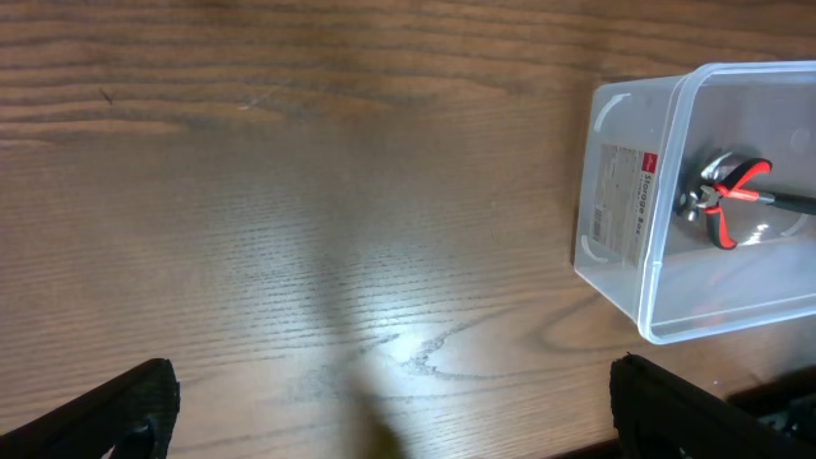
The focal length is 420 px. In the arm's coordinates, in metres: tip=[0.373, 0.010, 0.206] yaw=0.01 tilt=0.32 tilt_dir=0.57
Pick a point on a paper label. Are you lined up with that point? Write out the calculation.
Paper label: pixel (625, 186)
Where the gripper would land: (328, 193)
Offset right in the picture ≈ 0.201 m
Offset up in the picture ≈ 0.009 m
Picture right, in the arm's axes = (cos(yaw), sin(yaw)) = (cos(0.01), sin(0.01)) = (1.000, 0.010)
Picture up, in the arm's axes = (-sin(yaw), cos(yaw)) = (-0.010, 1.000)
Move = offset right × picture right + offset up × picture up = 0.201 × (1.000, 0.010) + 0.009 × (-0.010, 1.000) = (0.201, 0.011) m
Goal = tip + move = (0.373, 0.010) + (0.201, 0.011) = (0.574, 0.021) m
Length of the move = √(0.201² + 0.011²) = 0.201 m
Lined up (within 0.02 m)? 0.201 ≥ 0.02, so no
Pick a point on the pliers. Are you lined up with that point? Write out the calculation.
Pliers: pixel (727, 189)
Where the gripper would land: (328, 193)
Offset right in the picture ≈ 0.347 m
Offset up in the picture ≈ -0.005 m
Picture right, in the arm's axes = (cos(yaw), sin(yaw)) = (cos(0.01), sin(0.01)) = (1.000, 0.010)
Picture up, in the arm's axes = (-sin(yaw), cos(yaw)) = (-0.010, 1.000)
Move = offset right × picture right + offset up × picture up = 0.347 × (1.000, 0.010) + (-0.005) × (-0.010, 1.000) = (0.347, -0.002) m
Goal = tip + move = (0.373, 0.010) + (0.347, -0.002) = (0.720, 0.008) m
Length of the move = √(0.347² + (-0.002)²) = 0.347 m
Lined up (within 0.02 m)? 0.347 ≥ 0.02, so no
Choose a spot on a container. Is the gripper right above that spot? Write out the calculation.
Container: pixel (695, 291)
Where the gripper would land: (328, 193)
Offset right in the picture ≈ 0.368 m
Offset up in the picture ≈ -0.118 m
Picture right, in the arm's axes = (cos(yaw), sin(yaw)) = (cos(0.01), sin(0.01)) = (1.000, 0.010)
Picture up, in the arm's axes = (-sin(yaw), cos(yaw)) = (-0.010, 1.000)
Move = offset right × picture right + offset up × picture up = 0.368 × (1.000, 0.010) + (-0.118) × (-0.010, 1.000) = (0.369, -0.114) m
Goal = tip + move = (0.373, 0.010) + (0.369, -0.114) = (0.742, -0.104) m
Length of the move = √(0.369² + (-0.114)²) = 0.386 m
Lined up (within 0.02 m)? 0.386 ≥ 0.02, so no
